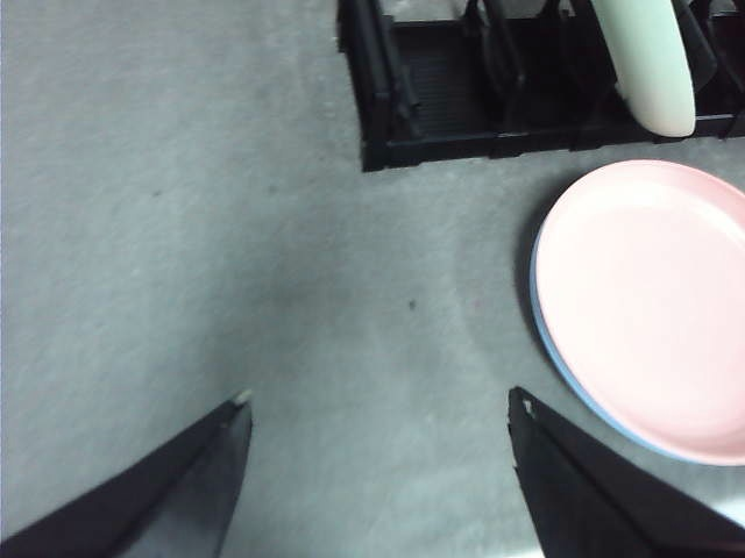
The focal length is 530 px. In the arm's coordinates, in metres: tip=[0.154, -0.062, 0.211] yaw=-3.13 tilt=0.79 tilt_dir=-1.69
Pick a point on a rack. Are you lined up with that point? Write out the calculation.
Rack: pixel (466, 94)
Going straight down, the gripper lands at: (343, 472)
Gap right in the picture ≈ 0.085 m
Gap up in the picture ≈ 0.265 m
Picture right, in the arm's axes = (cos(yaw), sin(yaw)) = (cos(-3.13), sin(-3.13)) = (-1.000, -0.012)
Picture up, in the arm's axes = (-sin(yaw), cos(yaw)) = (0.012, -1.000)
Move = gap right * picture right + gap up * picture up = 0.085 * (-1.000, -0.012) + 0.265 * (0.012, -1.000) = (-0.082, -0.266) m
Target = tip + move = (0.154, -0.062) + (-0.082, -0.266) = (0.072, -0.328) m
Length of the move = sqrt((-0.082)^2 + (-0.266)^2) = 0.278 m
Lined up (within 0.02 m)? 0.278 >= 0.02, so no
